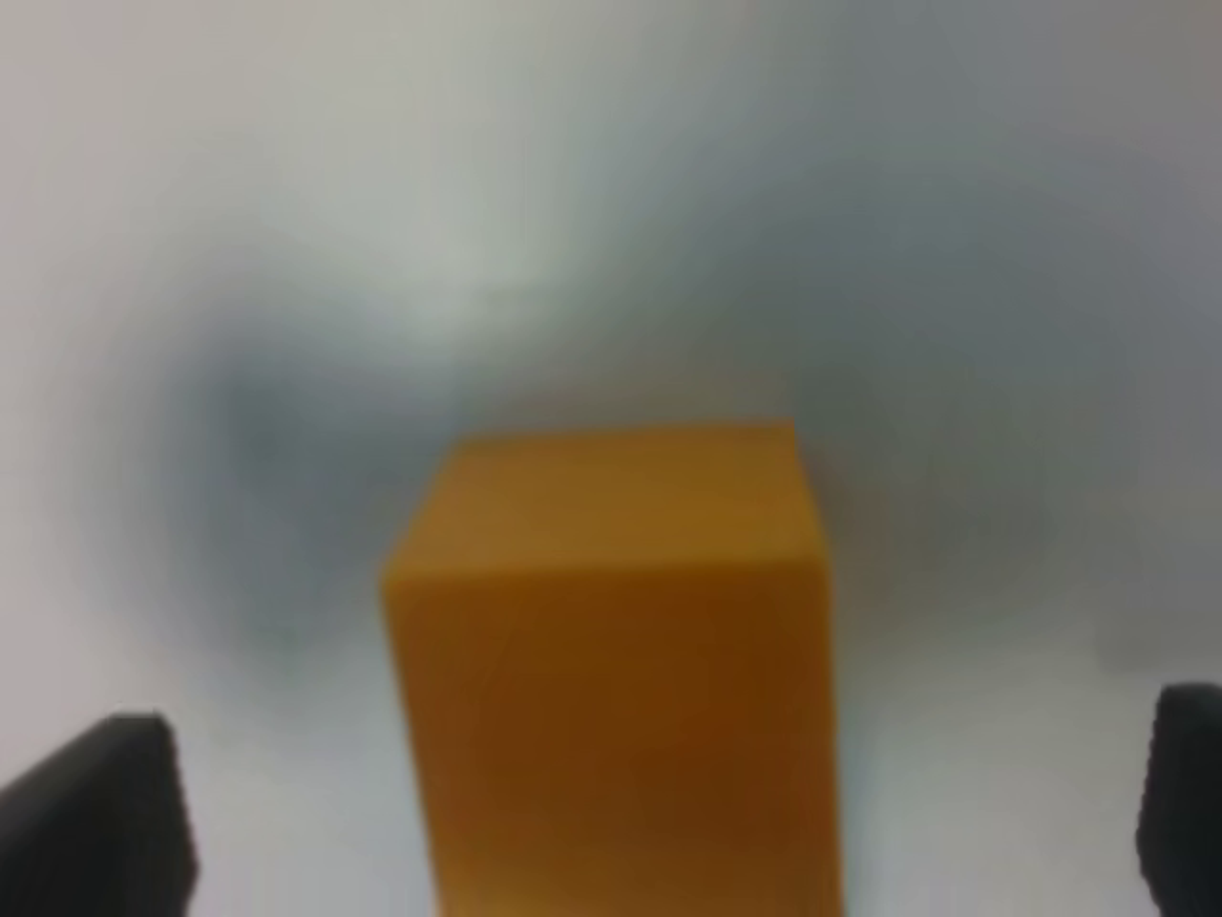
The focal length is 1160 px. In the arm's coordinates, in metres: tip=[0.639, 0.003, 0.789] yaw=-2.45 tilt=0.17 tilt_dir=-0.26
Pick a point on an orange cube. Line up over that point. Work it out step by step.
Orange cube: pixel (621, 652)
Where the gripper would land: (640, 738)
Error right in the picture ~ -0.001 m
Error up in the picture ~ 0.010 m
Picture right, in the arm's axes = (cos(yaw), sin(yaw)) = (cos(-2.45), sin(-2.45)) = (-0.770, -0.638)
Picture up, in the arm's axes = (-sin(yaw), cos(yaw)) = (0.638, -0.770)
Move = error right * picture right + error up * picture up = -0.001 * (-0.770, -0.638) + 0.010 * (0.638, -0.770) = (0.007, -0.007) m
Target = tip + move = (0.639, 0.003) + (0.007, -0.007) = (0.646, -0.004) m
Length of the move = sqrt(0.007**2 + (-0.007)**2) = 0.010 m
Lined up already (within 0.02 m)? 0.010 < 0.02, so yes
